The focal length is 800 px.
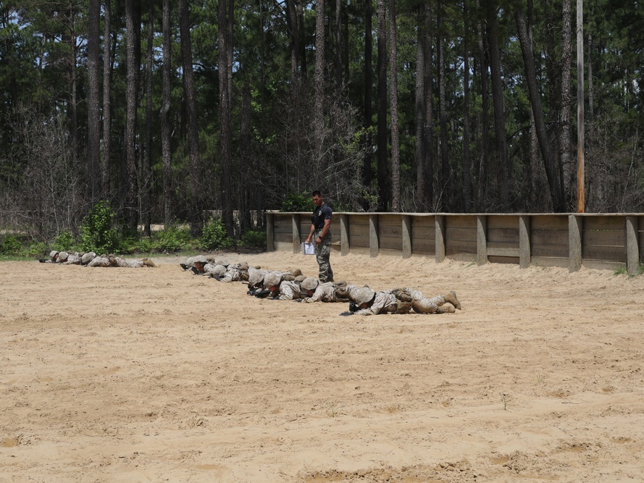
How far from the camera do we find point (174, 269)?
67.2 feet

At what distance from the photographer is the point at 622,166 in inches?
1488

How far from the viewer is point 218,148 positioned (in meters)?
47.2

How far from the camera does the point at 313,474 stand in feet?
17.7

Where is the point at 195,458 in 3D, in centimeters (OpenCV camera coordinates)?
(-92, 157, 574)

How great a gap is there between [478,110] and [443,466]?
5999 centimetres

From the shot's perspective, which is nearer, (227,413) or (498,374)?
(227,413)

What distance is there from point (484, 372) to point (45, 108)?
48.6 meters

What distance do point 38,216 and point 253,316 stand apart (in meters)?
16.9

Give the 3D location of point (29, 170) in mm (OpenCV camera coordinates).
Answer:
(-10534, -2555, 28591)

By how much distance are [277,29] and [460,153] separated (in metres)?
22.9

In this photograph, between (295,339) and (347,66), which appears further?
(347,66)

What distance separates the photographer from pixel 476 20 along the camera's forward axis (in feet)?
94.1

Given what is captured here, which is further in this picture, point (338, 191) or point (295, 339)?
point (338, 191)

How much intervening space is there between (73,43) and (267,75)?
12.5m

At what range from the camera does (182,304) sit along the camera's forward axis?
536 inches

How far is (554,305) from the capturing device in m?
13.0

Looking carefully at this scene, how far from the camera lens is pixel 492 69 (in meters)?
27.5

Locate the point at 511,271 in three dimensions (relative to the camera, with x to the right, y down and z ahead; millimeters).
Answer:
(4065, 654, 17157)

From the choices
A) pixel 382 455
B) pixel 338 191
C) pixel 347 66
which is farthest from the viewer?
pixel 347 66

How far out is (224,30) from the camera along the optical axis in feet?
108

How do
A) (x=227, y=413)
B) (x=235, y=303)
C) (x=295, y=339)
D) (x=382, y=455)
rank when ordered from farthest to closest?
(x=235, y=303) > (x=295, y=339) > (x=227, y=413) > (x=382, y=455)

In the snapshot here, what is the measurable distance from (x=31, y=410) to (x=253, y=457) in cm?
242
